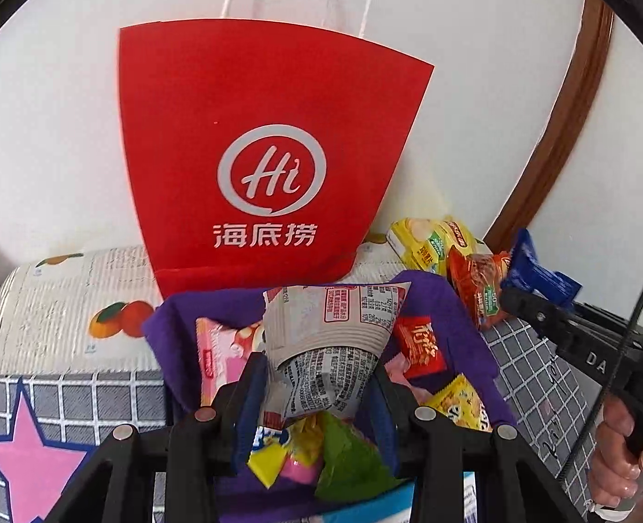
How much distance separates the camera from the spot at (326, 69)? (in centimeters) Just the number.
16.0
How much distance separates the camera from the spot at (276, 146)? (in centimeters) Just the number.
19.4
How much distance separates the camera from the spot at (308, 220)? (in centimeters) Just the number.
25.8
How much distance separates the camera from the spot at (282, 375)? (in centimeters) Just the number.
10.2
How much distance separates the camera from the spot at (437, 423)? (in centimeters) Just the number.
6.4
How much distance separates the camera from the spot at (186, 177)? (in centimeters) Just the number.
18.9
